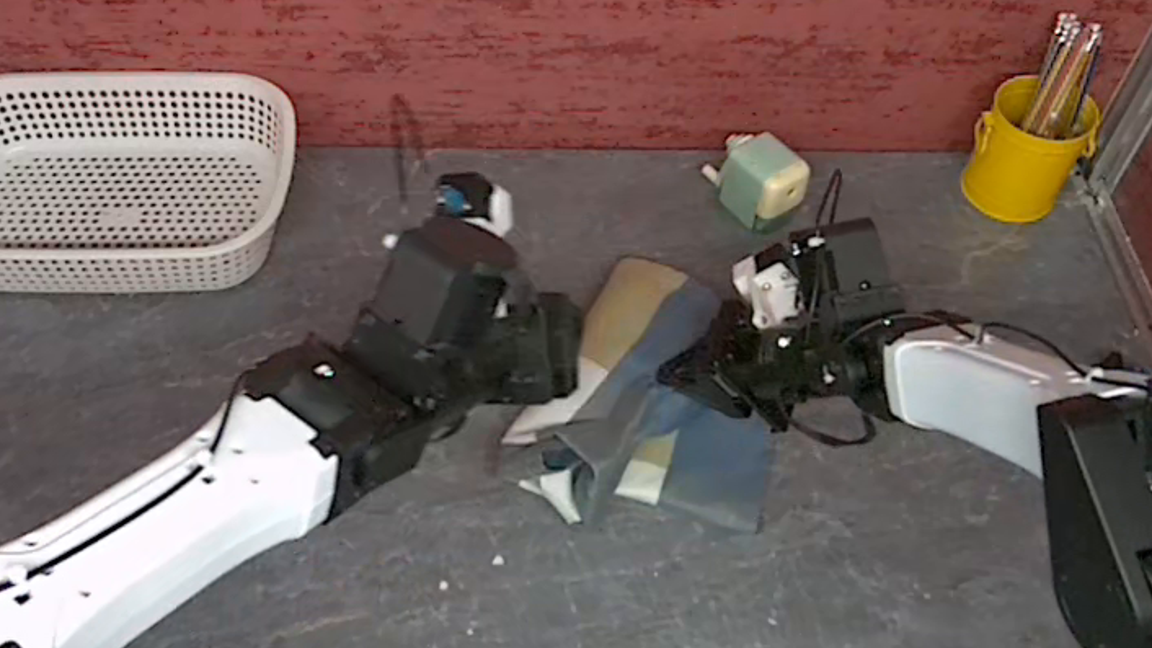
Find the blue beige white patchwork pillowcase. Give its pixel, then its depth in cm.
(619, 431), 93.5 cm
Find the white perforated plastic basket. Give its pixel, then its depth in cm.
(157, 177), 121.1 cm
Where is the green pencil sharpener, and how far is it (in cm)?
(759, 181), 112.3 cm
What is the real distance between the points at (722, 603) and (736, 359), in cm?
19.6
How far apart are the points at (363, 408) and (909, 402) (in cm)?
35.9
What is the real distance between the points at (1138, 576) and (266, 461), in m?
0.40
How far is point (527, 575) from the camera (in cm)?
94.5
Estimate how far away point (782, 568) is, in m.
0.95
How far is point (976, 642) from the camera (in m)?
0.91
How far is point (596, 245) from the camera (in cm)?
116.4
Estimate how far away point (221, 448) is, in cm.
54.9
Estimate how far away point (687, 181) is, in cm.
122.3
